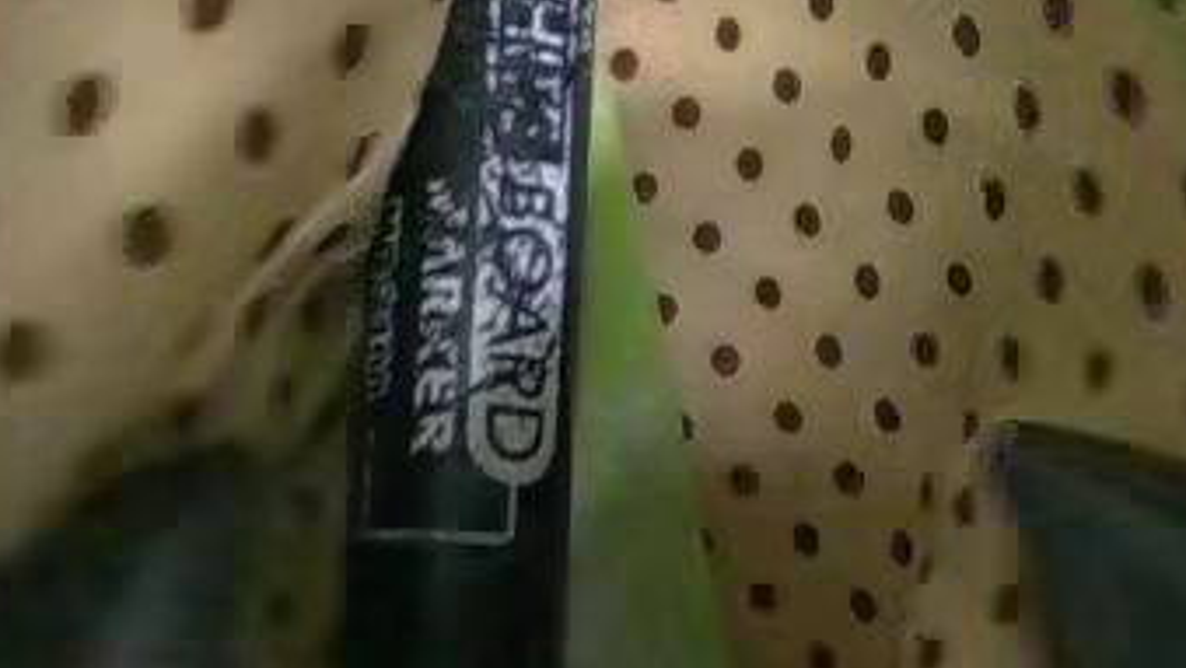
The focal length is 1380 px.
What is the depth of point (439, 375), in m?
0.115
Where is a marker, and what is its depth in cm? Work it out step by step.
Position in the image: (456, 533)
Endpoints: (404, 150), (586, 160)
Size in the image = sqrt((586 - 404)^2 + (160 - 150)^2) = 182 px
Physical size ≈ 1.6 cm
Distance = focal length * physical size / size in the image = 1380 * 1.6 / 182 = 12.1 cm
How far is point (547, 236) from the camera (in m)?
0.118
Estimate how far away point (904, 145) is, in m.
0.131
